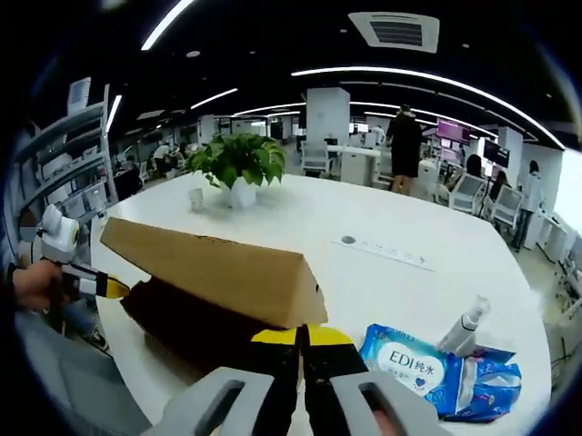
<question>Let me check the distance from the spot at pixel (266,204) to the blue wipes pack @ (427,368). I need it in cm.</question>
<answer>Around 73 cm.</answer>
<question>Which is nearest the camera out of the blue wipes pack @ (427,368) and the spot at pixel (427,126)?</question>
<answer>The blue wipes pack @ (427,368) is closest.</answer>
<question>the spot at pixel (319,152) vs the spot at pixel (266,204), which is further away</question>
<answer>The spot at pixel (319,152) is more distant.</answer>
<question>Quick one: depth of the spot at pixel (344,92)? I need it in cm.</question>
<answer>I'd estimate 454 cm.</answer>
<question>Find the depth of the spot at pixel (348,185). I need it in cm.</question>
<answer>Looks like 101 cm.</answer>
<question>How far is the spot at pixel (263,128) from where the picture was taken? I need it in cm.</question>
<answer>523 cm or so.</answer>
